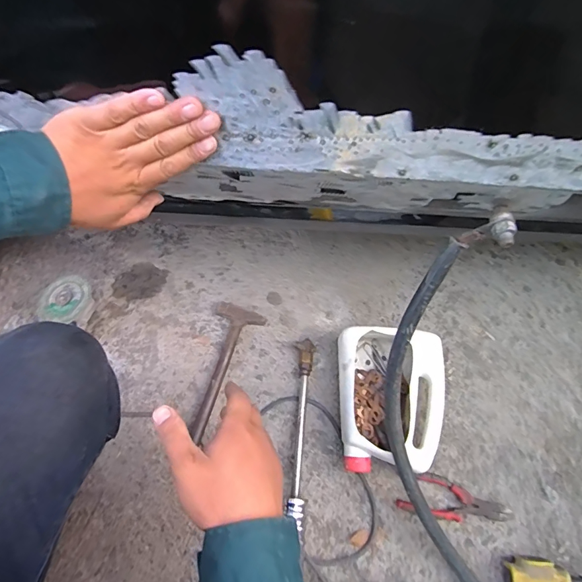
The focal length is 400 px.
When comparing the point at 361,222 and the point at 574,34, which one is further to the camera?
the point at 574,34

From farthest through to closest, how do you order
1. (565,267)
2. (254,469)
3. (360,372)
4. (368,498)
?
1. (565,267)
2. (360,372)
3. (368,498)
4. (254,469)

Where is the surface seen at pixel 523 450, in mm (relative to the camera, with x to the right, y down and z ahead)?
(400, 275, 698)

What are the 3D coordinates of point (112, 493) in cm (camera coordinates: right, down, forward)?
(-29.7, 33.7, 67.3)

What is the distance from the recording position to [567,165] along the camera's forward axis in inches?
14.71

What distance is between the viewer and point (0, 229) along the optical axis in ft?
1.062

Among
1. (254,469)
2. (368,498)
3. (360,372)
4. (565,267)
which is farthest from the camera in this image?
(565,267)

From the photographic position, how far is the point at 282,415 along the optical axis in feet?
2.357

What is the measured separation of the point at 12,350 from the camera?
414 millimetres

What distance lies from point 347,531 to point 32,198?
63.5 cm

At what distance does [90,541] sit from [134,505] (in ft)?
0.270

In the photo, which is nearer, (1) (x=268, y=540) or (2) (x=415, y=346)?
(1) (x=268, y=540)

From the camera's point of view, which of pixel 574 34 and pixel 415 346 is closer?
pixel 415 346

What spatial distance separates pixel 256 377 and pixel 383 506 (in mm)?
302

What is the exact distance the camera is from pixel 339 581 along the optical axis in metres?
0.620

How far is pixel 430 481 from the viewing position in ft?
2.187

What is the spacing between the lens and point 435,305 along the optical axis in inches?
31.31

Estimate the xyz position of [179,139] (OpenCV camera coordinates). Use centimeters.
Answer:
(-9.8, -13.3, 35.6)

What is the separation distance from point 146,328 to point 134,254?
0.170 m

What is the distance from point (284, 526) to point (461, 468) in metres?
0.491

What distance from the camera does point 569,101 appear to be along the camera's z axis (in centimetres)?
80.7

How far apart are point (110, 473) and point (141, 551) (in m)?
0.132

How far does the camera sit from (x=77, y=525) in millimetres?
656
